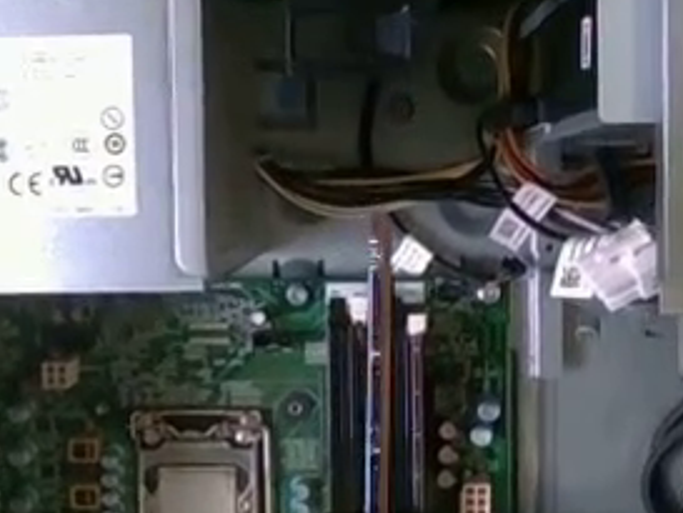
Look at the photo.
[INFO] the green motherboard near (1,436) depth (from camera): 15 inches.
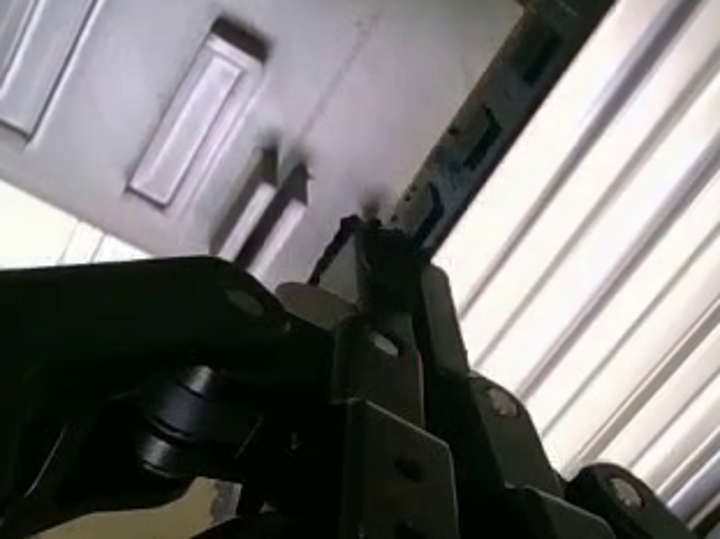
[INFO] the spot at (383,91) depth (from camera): 11 inches.
